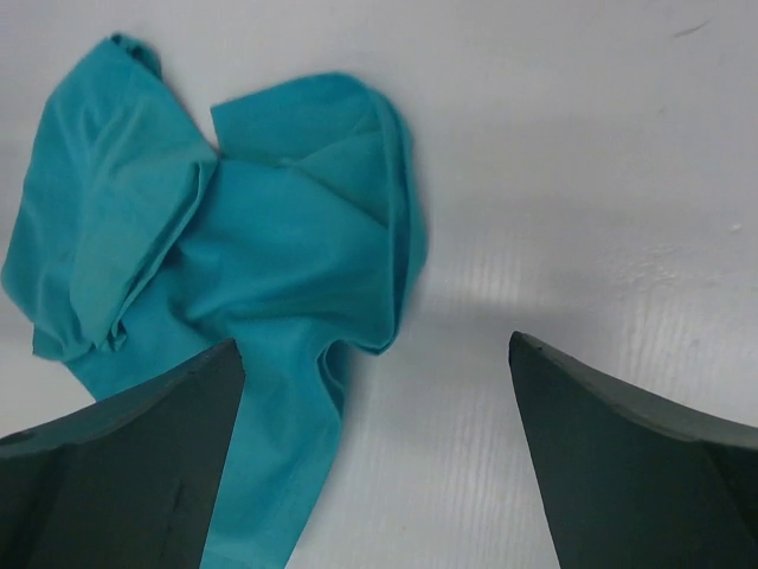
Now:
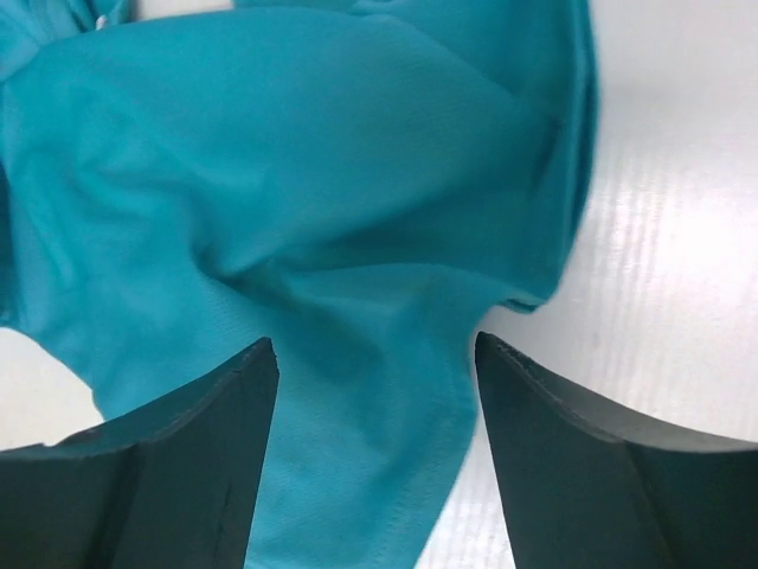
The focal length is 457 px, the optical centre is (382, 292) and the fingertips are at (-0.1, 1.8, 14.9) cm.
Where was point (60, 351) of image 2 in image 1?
[83, 374]
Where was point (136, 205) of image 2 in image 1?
[141, 271]
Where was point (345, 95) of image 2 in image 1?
[270, 211]
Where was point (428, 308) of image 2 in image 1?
[315, 350]
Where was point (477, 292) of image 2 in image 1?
[345, 339]
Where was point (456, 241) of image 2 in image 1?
[335, 305]
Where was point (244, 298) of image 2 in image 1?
[199, 335]
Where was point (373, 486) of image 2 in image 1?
[271, 476]
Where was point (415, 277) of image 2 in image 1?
[308, 328]
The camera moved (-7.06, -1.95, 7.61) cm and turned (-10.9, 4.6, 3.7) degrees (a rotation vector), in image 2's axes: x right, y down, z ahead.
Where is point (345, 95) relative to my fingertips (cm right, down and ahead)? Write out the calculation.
Same point in image 1: (270, 211)
Lens distortion: small
Without the rotation = (270, 211) rotated by (10.9, -4.6, -3.7) degrees = (215, 123)
Disparity in x = 215 - 345 = -130 px
Pixels from centre = 215 - 382 = -167 px
Depth = (focal length * move right - pixels from centre * move ahead) / disparity = (457 * (-7.06) - (-167) * 7.61) / (-130) = (-3226.42 - (-1270.87)) / (-130) = -1955.55 / (-130) = 15.0 cm
Right of the camera = (x - centre x) * depth / focal length = (345 - 382) * 15.0 / 457 = -1.2 cm
Down from the camera = (y - centre y) * depth / focal length = (95 - 292) * 15.0 / 457 = -6.5 cm
From the fingertips = (right, down, depth) - fingertips = (-1.2, -6.5, 15.0) - (-0.1, 1.8, 14.9) = (-1.1, -8.3, 0.1) cm
Would closing now pinch that exact spot? no
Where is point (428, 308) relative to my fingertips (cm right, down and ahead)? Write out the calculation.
Same point in image 1: (315, 350)
Lens distortion: small
Without the rotation = (315, 350) rotated by (10.9, -4.6, -3.7) degrees = (279, 268)
Disparity in x = 279 - 428 = -149 px
Pixels from centre = 279 - 382 = -103 px
Depth = (focal length * move right - pixels from centre * move ahead) / disparity = (457 * (-7.06) - (-103) * 7.61) / (-149) = (-3226.42 - (-783.83)) / (-149) = -2442.59 / (-149) = 16.4 cm
Right of the camera = (x - centre x) * depth / focal length = (428 - 382) * 16.4 / 457 = 1.7 cm
Down from the camera = (y - centre y) * depth / focal length = (308 - 292) * 16.4 / 457 = 0.6 cm
From the fingertips = (right, down, depth) - fingertips = (1.7, 0.6, 16.4) - (-0.1, 1.8, 14.9) = (1.8, -1.2, 1.5) cm
Would closing now pinch that exact spot? no
